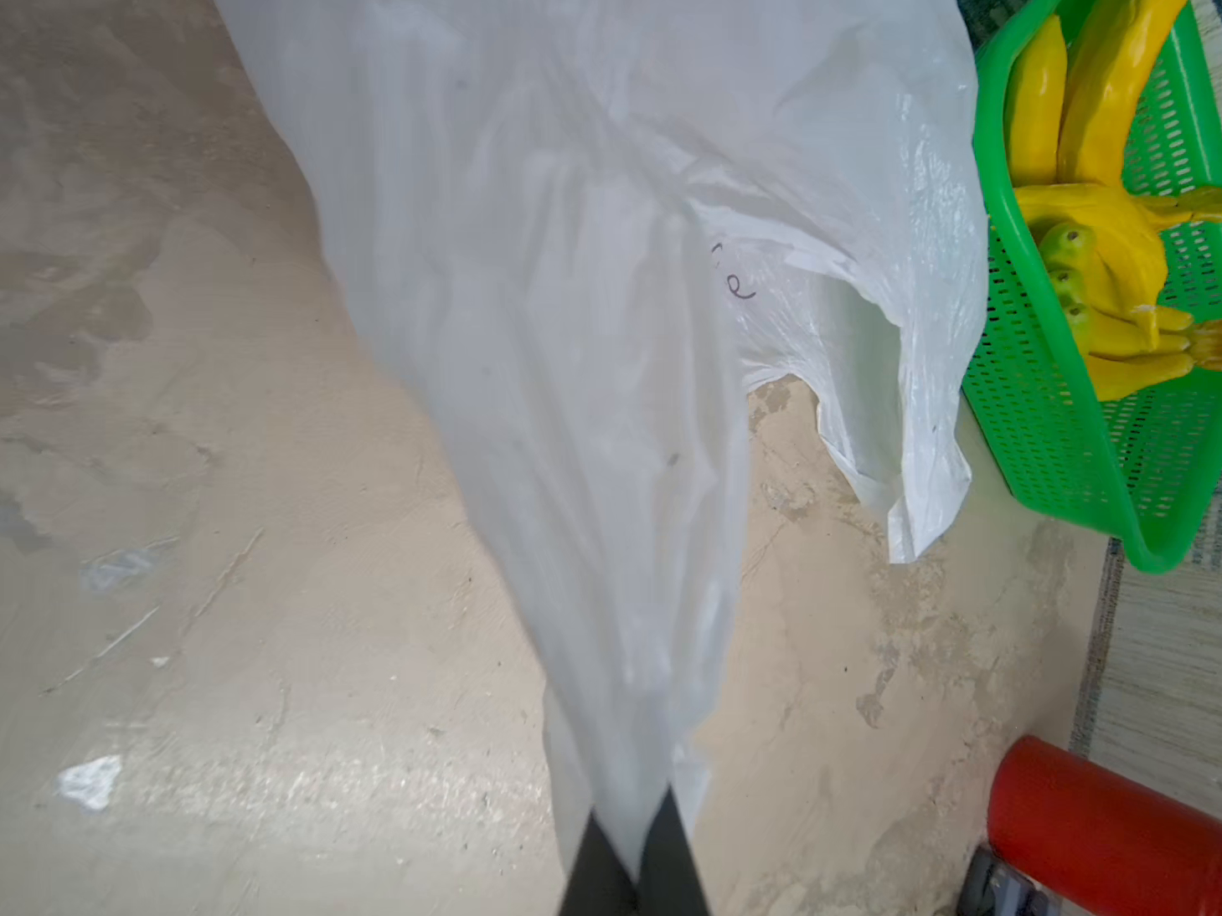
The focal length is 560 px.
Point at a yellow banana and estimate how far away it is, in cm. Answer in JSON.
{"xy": [1106, 51], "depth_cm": 35.9}
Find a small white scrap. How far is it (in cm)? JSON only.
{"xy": [85, 784], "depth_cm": 19.6}
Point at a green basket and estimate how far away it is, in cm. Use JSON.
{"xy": [1151, 480], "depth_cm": 47.2}
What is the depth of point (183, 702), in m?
0.209
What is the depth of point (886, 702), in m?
0.409
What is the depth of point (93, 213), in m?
0.192
